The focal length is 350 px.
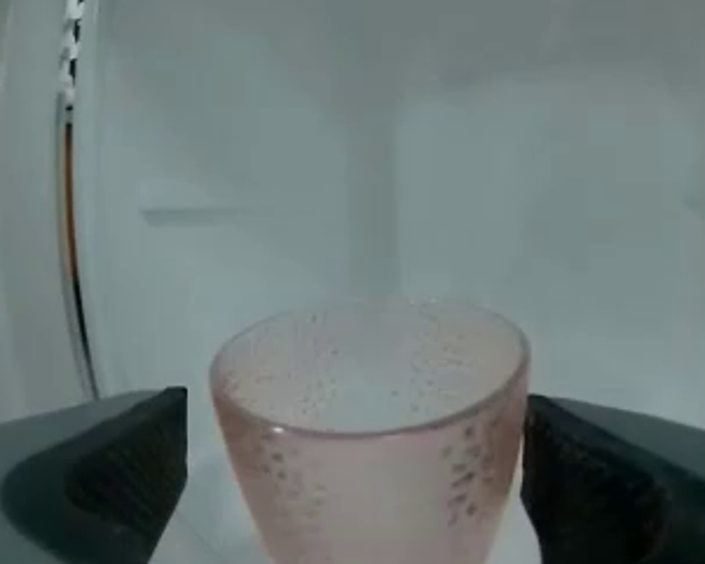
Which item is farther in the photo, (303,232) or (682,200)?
(303,232)

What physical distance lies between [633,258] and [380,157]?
0.508 feet

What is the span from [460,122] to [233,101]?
0.130 metres

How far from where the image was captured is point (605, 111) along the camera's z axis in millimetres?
134

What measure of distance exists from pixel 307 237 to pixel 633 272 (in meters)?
0.183

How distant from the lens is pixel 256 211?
201 millimetres

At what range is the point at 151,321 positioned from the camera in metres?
0.170

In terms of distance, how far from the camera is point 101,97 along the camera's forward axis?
0.136 m

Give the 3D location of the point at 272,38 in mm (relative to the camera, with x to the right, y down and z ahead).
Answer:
(-48, -140, 173)

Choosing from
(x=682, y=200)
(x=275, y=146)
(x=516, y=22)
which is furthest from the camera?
(x=275, y=146)

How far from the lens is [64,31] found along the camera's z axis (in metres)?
0.127

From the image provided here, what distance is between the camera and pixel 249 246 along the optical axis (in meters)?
0.202

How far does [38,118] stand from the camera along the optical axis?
0.133m

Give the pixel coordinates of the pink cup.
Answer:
(371, 476)

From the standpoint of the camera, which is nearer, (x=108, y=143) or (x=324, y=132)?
(x=108, y=143)

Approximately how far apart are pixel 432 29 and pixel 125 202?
19.4 cm

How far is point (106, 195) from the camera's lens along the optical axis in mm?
147

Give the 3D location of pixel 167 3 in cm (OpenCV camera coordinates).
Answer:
(-9.8, -14.0, 13.5)
